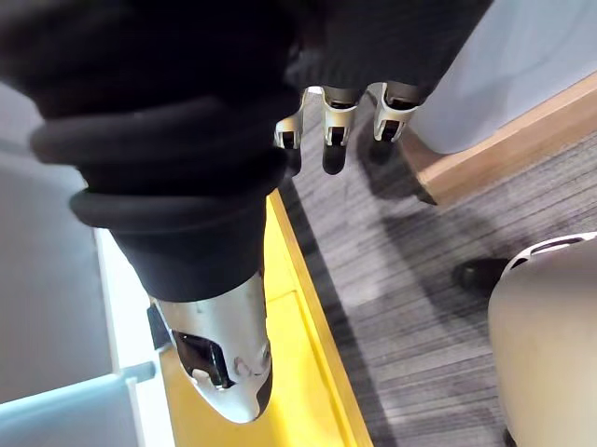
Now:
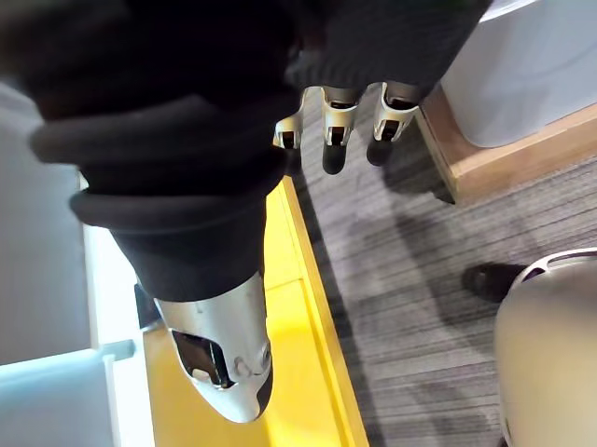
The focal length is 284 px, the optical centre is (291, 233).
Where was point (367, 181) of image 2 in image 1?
[354, 190]
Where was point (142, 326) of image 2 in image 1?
[157, 347]
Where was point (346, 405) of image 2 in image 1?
[347, 408]
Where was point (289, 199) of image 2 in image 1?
[279, 217]
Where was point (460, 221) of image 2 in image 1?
[444, 220]
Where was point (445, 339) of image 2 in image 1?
[442, 336]
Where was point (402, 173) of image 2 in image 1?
[385, 180]
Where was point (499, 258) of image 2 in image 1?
[485, 253]
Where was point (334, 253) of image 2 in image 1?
[330, 262]
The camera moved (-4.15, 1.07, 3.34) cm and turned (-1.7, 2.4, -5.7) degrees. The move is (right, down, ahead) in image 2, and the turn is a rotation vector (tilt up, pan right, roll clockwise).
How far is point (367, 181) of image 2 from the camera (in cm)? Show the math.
In image 1: (354, 190)
Lens distortion: small
With the camera's turn undone = (354, 190) rotated by (1.7, -2.4, 5.7) degrees = (346, 188)
Shift in x = 346 - 367 = -21 px
Pixels from centre = 346 - 291 = 55 px
Depth = (focal length * move right - pixels from centre * move ahead) / shift = (284 * (-4.15) - 55 * 3.34) / (-21) = (-1178.6 - 183.7) / (-21) = -1362.3 / (-21) = 64.9 cm
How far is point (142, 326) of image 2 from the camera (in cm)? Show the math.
In image 1: (157, 347)
Lens distortion: small
With the camera's turn undone = (157, 347) rotated by (1.7, -2.4, 5.7) degrees = (133, 325)
Shift in x = 133 - 142 = -9 px, too small to triangulate
Depth by eye ≈ 59.9 cm
